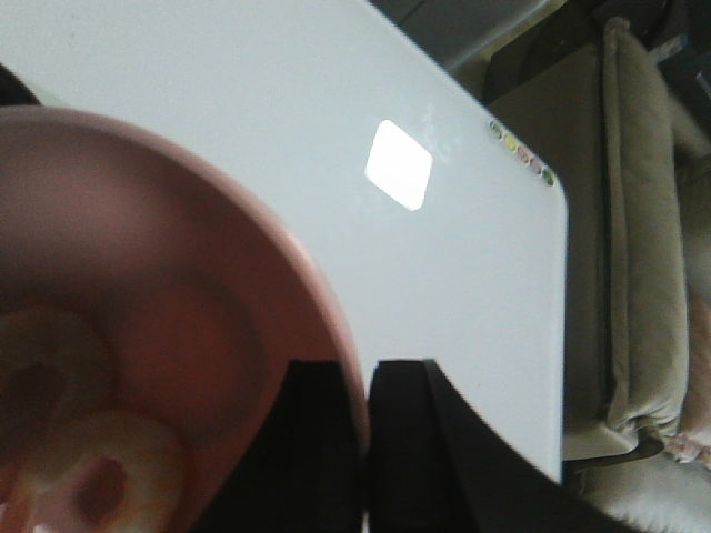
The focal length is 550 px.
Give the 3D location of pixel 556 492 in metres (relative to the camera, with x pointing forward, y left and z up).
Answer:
(0.072, -0.027, -0.031)

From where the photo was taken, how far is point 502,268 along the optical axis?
0.643 metres

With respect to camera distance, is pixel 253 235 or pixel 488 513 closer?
pixel 488 513

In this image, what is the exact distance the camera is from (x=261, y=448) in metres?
0.086

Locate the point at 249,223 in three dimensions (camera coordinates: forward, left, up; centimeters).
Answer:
(14.4, 2.7, 0.8)

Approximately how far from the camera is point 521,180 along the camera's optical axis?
73.1 centimetres

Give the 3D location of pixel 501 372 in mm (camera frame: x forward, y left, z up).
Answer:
(585, -159, -127)

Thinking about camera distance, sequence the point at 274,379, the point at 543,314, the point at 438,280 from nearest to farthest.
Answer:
the point at 274,379 < the point at 438,280 < the point at 543,314

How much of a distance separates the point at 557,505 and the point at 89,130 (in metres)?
0.125

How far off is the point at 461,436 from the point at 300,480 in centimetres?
2.6

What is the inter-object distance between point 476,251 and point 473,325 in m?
0.090

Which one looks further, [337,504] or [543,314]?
[543,314]

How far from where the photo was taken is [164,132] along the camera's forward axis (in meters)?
0.414

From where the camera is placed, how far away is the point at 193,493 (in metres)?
0.163

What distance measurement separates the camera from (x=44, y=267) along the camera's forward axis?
0.159 meters

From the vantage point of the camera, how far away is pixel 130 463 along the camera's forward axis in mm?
164

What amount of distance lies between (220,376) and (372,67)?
1.626 feet

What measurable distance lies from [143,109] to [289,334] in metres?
0.315

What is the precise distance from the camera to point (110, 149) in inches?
5.35

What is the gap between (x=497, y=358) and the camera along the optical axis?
0.587m

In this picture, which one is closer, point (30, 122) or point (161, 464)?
point (30, 122)

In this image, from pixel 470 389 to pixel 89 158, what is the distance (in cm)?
47.5

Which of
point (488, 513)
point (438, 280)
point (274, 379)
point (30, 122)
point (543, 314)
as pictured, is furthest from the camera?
point (543, 314)
